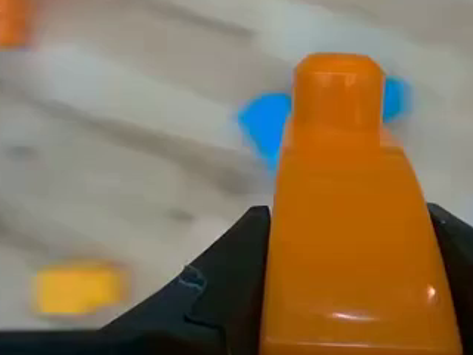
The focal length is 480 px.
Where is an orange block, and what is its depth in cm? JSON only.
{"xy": [351, 241], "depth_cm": 8.5}
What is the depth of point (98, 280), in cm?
35.4
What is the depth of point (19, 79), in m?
0.382
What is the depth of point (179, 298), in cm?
6.5
